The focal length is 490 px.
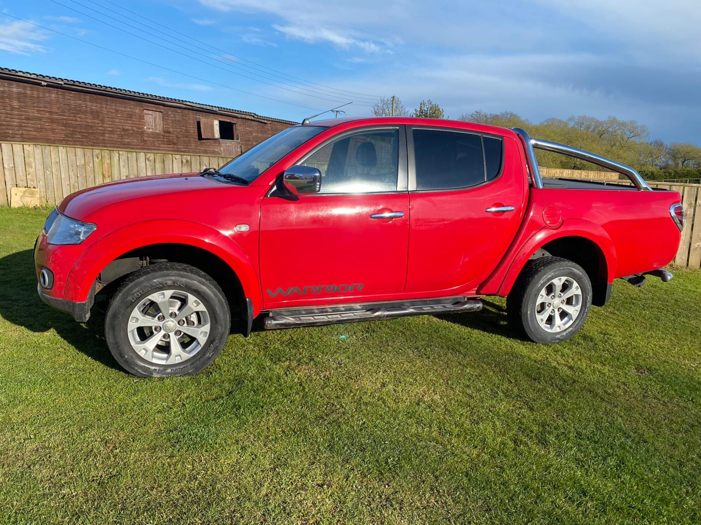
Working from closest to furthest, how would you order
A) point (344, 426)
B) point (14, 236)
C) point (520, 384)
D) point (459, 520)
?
1. point (459, 520)
2. point (344, 426)
3. point (520, 384)
4. point (14, 236)

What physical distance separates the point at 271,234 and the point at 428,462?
1883 mm

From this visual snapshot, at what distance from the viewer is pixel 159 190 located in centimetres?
356

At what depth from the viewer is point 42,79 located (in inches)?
763

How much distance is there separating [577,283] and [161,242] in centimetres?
361

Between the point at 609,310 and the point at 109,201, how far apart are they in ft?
17.5

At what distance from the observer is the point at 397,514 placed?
226 centimetres

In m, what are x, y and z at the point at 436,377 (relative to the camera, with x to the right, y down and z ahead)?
(0.65, 0.87, 3.69)

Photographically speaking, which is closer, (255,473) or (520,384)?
(255,473)

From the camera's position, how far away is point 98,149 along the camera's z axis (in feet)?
38.4

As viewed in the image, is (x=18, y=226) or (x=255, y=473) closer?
(x=255, y=473)

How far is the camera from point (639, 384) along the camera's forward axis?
3.79 m

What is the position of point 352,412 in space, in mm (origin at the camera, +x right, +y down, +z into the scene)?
(10, 962, 3121)

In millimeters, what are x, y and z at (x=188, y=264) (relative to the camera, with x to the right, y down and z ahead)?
(-1217, 18, 3682)

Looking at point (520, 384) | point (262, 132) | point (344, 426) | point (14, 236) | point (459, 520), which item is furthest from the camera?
point (262, 132)

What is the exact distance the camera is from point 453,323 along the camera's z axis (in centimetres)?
494

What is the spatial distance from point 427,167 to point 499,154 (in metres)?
0.77

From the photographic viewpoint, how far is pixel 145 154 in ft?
40.4

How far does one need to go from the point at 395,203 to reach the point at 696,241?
22.9 ft

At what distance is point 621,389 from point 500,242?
1.48 m

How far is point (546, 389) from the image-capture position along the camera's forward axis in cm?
359

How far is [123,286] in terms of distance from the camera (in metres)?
3.36
